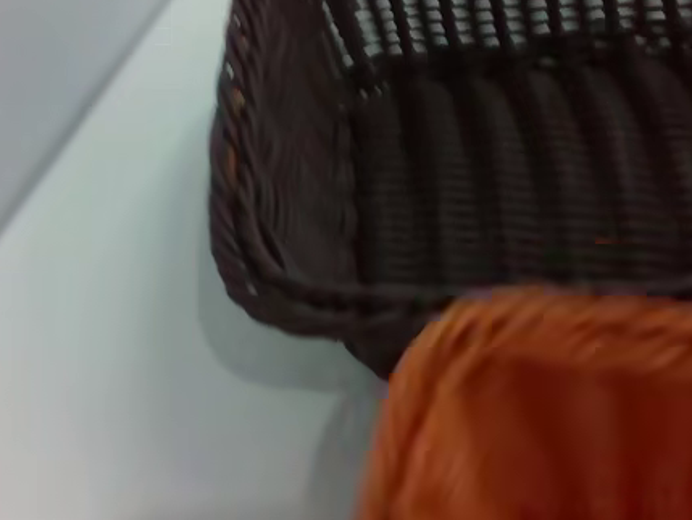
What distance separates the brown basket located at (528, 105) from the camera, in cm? about 46.5 cm
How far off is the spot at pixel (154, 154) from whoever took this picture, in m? about 0.486 m
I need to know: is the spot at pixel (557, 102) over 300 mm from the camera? yes
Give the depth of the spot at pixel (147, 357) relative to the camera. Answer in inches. about 16.5 in
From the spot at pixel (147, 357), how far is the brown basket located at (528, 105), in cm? about 21.0 cm
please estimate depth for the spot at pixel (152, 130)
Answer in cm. about 49.6 cm
